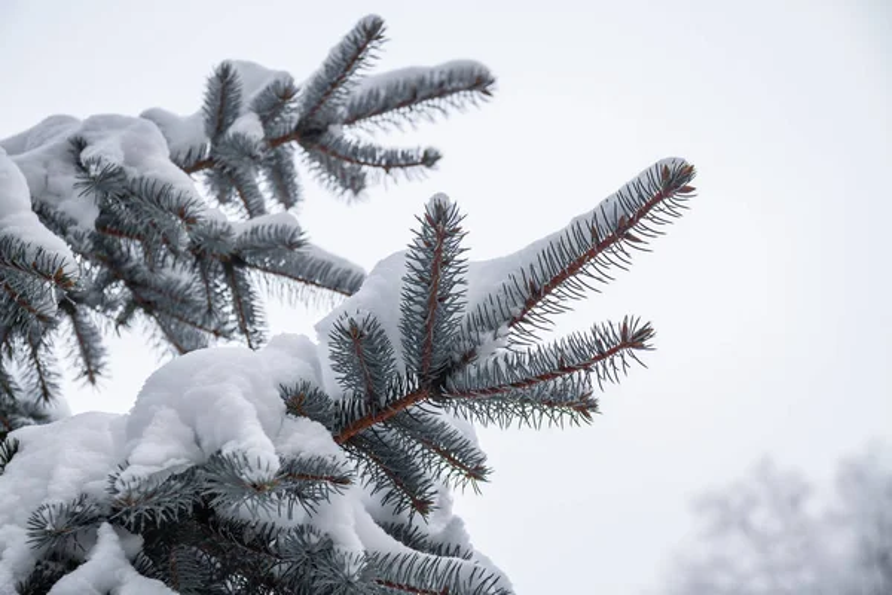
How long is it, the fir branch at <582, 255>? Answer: 20.0 centimeters.
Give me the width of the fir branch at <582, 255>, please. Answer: 4.3 centimeters.
